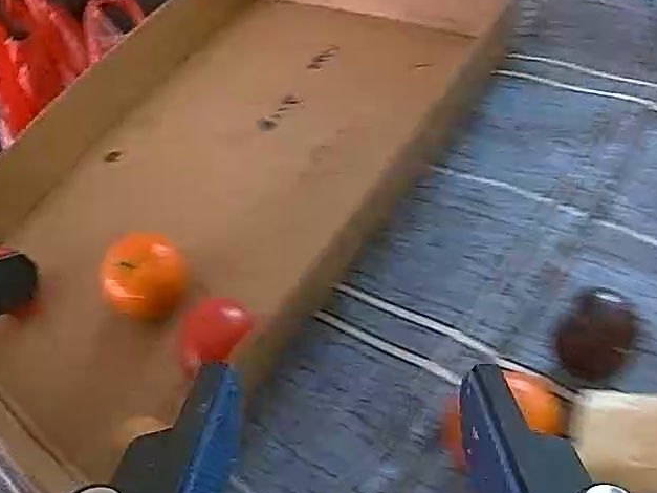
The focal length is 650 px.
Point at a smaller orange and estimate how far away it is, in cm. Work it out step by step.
Pixel: (145, 275)
Edge pixels: (137, 317), (148, 233)
Apparent size = √((148 - 137)² + (317 - 233)²) = 85 px
Actual size ≈ 3.5 cm
Depth = focal length · actual size / apparent size = 650 · 3.5 / 85 = 26.8 cm
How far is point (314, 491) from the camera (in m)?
0.201
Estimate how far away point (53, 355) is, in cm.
26.9
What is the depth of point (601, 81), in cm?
28.7
